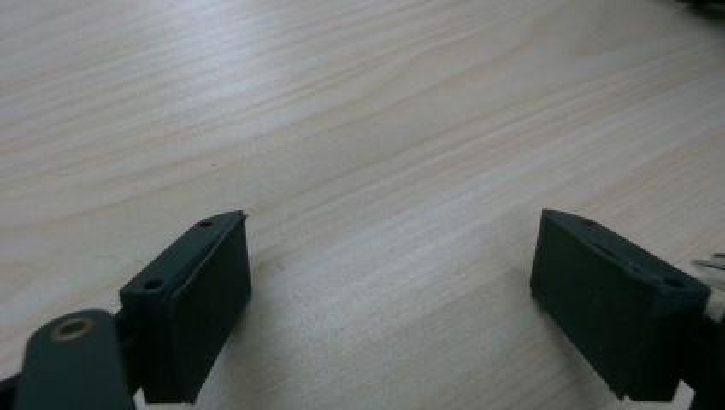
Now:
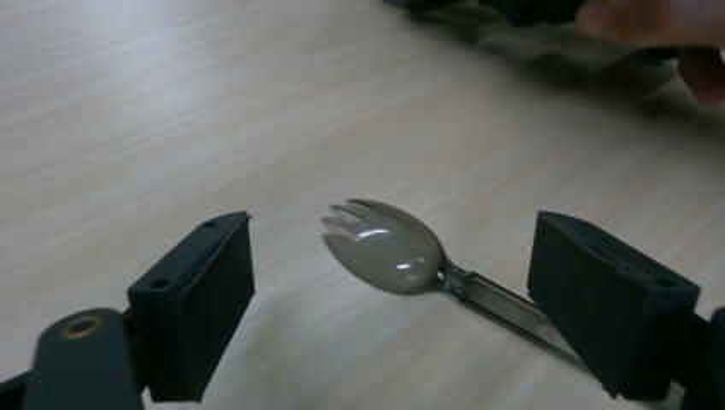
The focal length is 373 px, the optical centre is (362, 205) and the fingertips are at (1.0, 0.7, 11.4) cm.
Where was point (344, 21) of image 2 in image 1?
[614, 16]
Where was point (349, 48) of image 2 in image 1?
[634, 50]
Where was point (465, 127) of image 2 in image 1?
out of view
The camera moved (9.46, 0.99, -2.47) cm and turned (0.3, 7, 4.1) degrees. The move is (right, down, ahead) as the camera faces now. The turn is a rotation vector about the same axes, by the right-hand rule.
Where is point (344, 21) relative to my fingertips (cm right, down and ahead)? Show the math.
In image 1: (614, 16)
Lens distortion: small
With the camera's turn undone = (614, 16) rotated by (-0.3, -7, -4.1) degrees = (539, 16)
Disparity in x = 539 − 344 = 195 px
Pixels from centre = 539 − 362 = 177 px
Depth = (focal length × move right − pixels from centre × move ahead) ÷ disparity = (373 × 9.46 − 177 × (-2.47)) ÷ 195 = (3528.58 − (-437.19)) ÷ 195 = 3965.77 ÷ 195 = 20.3 cm
Right of the camera = (x − centre x) × depth ÷ focal length = (344 − 362) × 20.3 ÷ 373 = -1.0 cm
Down from the camera = (y − centre y) × depth ÷ focal length = (21 − 205) × 20.3 ÷ 373 = -10.0 cm
From the fingertips = (right, down, depth) − fingertips = (-1.0, -10.0, 20.3) − (1.0, 0.7, 11.4) = (-2.0, -10.7, 8.9) cm
Between the fingers? no
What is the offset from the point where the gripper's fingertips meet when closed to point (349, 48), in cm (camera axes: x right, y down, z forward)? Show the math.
In image 1: (634, 50)
Lens distortion: small
With the camera's turn undone = (634, 50) rotated by (-0.3, -7, -4.1) degrees = (559, 48)
Disparity in x = 559 − 349 = 210 px
Pixels from centre = 559 − 362 = 197 px
Depth = (focal length × move right − pixels from centre × move ahead) ÷ disparity = (373 × 9.46 − 197 × (-2.47)) ÷ 210 = (3528.58 − (-486.59)) ÷ 210 = 4015.17 ÷ 210 = 19.1 cm
Right of the camera = (x − centre x) × depth ÷ focal length = (349 − 362) × 19.1 ÷ 373 = -0.7 cm
Down from the camera = (y − centre y) × depth ÷ focal length = (48 − 205) × 19.1 ÷ 373 = -8.0 cm
From the fingertips = (right, down, depth) − fingertips = (-0.7, -8.0, 19.1) − (1.0, 0.7, 11.4) = (-1.7, -8.7, 7.7) cm
Between the fingers? no
